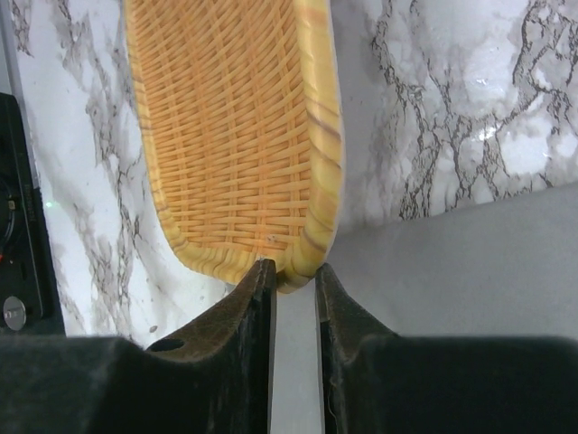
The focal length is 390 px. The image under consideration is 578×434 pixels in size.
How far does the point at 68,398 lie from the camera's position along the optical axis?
0.03 meters

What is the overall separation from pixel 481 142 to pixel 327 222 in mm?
110

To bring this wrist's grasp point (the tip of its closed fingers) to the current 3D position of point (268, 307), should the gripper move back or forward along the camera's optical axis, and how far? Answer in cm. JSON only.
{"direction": "back", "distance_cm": 4.2}

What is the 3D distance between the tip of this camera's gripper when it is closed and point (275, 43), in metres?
0.10

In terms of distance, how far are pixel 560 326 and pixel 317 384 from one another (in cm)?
12.8

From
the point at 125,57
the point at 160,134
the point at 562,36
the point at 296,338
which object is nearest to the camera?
the point at 562,36

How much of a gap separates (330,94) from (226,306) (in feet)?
0.25

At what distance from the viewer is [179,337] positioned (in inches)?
3.10

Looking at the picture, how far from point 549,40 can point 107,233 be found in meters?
0.31

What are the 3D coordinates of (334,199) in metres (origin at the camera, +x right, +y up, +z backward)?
(0.016, 0.006, -0.134)

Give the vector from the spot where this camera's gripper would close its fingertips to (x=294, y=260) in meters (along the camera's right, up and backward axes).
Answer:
(-0.001, 0.003, -0.003)

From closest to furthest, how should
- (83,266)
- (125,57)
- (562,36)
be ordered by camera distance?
(562,36) → (125,57) → (83,266)

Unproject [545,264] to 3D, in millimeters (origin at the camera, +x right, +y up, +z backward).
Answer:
(122, -23, -178)

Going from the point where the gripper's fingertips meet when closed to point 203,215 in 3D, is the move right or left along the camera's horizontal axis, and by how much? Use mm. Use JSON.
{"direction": "left", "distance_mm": 51}

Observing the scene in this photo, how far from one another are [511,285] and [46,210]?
354 millimetres

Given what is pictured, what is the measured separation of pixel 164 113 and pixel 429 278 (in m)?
0.18

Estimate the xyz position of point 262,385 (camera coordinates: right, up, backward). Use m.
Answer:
(-0.006, -0.041, -0.095)

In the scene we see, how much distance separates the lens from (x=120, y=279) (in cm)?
30.7

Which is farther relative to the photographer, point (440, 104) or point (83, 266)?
point (83, 266)

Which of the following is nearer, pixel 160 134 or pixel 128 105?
pixel 160 134

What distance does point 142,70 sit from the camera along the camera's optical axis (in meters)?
0.25

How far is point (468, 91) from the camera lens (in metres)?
0.20

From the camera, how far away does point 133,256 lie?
300mm

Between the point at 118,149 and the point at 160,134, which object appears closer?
the point at 160,134

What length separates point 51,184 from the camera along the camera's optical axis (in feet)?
1.11

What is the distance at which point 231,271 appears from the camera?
0.664 ft

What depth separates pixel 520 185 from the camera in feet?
0.61
